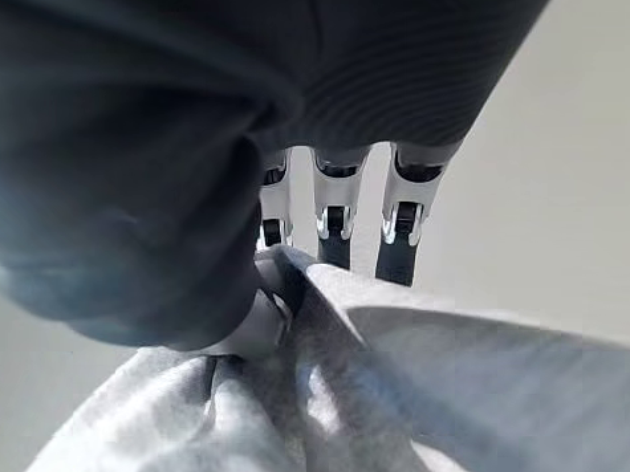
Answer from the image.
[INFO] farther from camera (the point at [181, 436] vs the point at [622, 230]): point at [622, 230]
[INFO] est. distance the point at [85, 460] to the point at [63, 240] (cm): 5
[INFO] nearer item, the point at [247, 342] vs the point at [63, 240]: point at [63, 240]
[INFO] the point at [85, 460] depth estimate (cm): 8
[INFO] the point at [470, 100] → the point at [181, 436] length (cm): 9
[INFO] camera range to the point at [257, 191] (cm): 8
